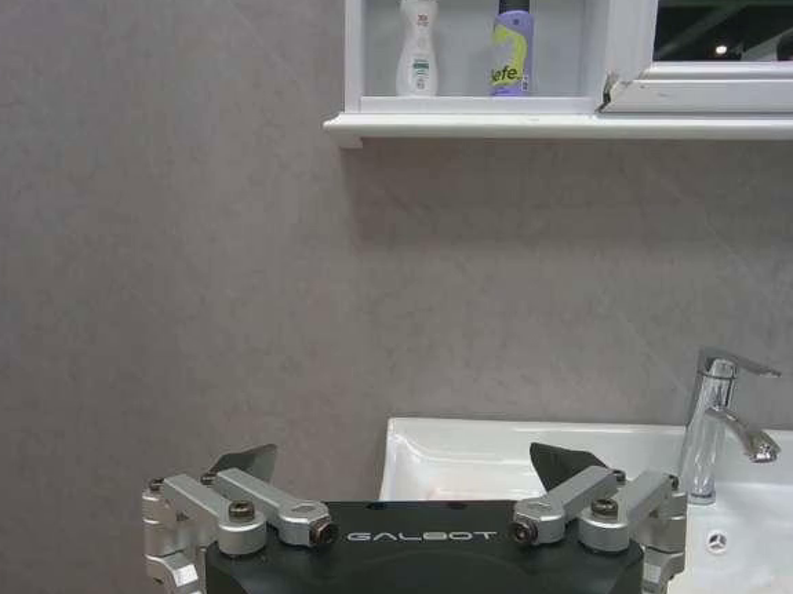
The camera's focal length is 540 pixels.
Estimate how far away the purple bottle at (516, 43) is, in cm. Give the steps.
Real size ≈ 4.2 cm
Endpoints: (495, 43), (532, 44)
Size in the image = sqrt((532 - 495)^2 + (44 - 43)^2) = 37 px
Depth = focal length * real size / size in the image = 540 * 4.2 / 37 = 61.3 cm
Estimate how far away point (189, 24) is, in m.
0.696
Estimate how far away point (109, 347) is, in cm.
79.1
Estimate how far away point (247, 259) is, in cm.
75.0
